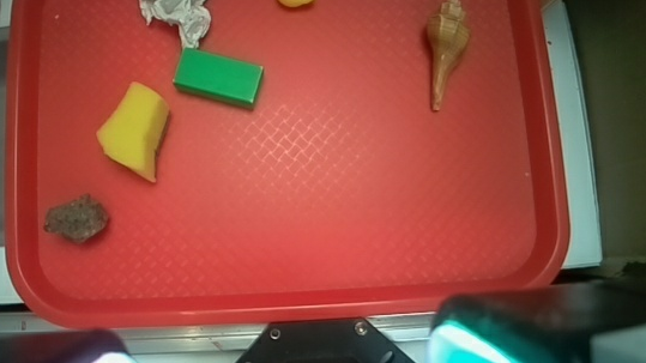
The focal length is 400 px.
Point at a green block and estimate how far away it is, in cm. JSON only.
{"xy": [219, 79], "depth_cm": 28.8}
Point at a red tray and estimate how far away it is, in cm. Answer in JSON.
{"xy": [287, 283], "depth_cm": 29.0}
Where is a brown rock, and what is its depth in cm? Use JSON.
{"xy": [77, 218], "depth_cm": 27.7}
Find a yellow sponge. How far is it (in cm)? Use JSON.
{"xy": [136, 132], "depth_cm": 27.1}
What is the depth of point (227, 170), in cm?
29.4
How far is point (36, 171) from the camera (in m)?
0.291
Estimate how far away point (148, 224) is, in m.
0.290
